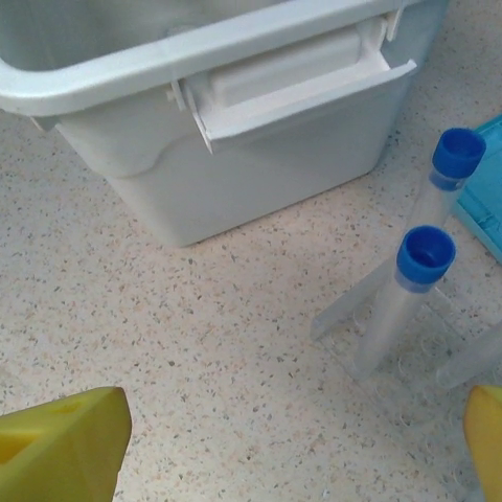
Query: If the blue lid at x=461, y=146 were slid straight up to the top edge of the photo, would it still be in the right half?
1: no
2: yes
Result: 2
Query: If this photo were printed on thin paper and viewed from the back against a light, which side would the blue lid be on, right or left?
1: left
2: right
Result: 1
